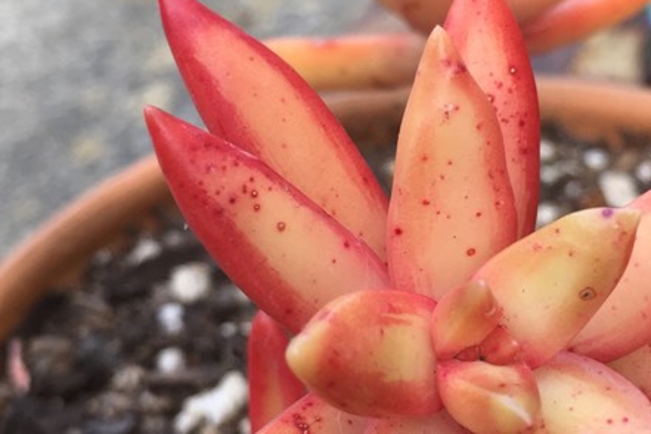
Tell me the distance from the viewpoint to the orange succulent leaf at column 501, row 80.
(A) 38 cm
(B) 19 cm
B
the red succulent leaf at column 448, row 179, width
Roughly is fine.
1 cm.
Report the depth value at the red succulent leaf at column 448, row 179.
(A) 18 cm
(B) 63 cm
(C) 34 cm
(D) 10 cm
A
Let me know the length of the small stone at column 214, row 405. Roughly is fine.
1 cm.
